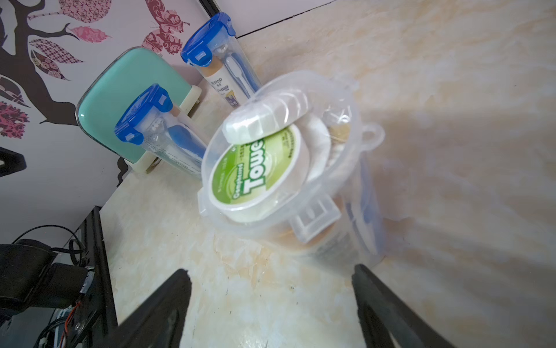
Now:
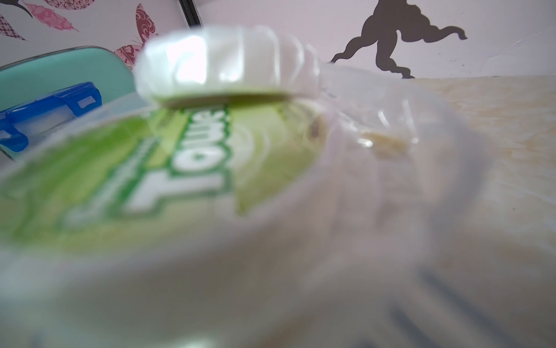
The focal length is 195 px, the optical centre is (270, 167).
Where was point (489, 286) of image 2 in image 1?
[477, 150]
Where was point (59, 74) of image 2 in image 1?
[120, 82]
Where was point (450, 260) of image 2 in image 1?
[449, 140]
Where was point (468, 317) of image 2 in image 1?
[456, 173]
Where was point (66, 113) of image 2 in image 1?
[155, 111]
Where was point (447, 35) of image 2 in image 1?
out of view
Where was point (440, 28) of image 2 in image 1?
out of view
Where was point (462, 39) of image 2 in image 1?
out of view
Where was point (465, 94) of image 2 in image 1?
out of view
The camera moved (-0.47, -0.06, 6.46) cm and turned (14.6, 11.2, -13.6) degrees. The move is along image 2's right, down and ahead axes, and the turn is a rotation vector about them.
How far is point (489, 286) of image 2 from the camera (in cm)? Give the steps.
Match in image 1: (477, 150)
Lens distortion: small, but non-square pixels can throw off triangulation
Depth ~ 12.3 cm
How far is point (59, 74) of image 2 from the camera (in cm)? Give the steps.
Match in image 1: (120, 82)
Lens distortion: small, but non-square pixels can throw off triangulation
Depth ~ 35.3 cm
